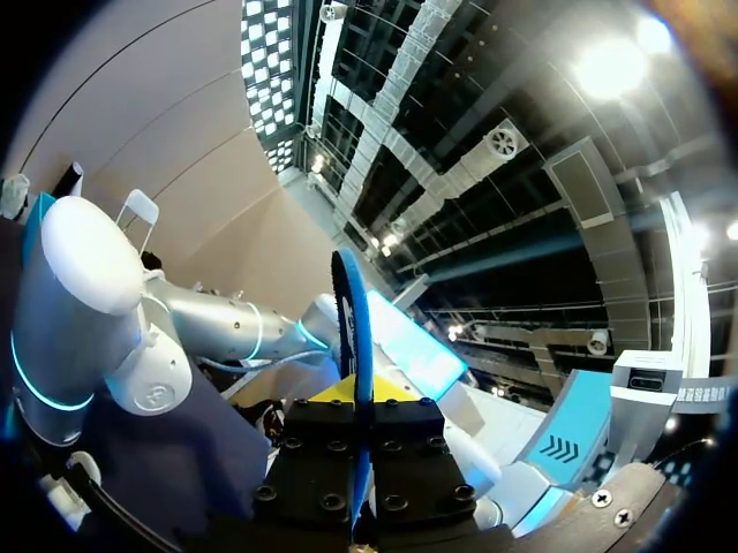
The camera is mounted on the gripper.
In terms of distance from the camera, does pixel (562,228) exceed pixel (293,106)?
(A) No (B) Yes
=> A
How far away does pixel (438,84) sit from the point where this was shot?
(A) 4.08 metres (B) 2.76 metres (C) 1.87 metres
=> A
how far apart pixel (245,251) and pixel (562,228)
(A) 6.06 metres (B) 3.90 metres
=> A
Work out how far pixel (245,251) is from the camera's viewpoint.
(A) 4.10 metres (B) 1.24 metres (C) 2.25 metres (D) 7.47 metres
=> C
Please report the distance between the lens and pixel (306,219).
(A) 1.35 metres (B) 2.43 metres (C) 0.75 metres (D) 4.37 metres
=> B
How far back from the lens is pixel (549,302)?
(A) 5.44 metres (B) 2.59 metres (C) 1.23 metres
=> A
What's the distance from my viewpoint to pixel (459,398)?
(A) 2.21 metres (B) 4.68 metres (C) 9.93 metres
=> A
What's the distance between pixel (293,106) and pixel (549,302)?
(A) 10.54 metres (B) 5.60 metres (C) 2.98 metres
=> A
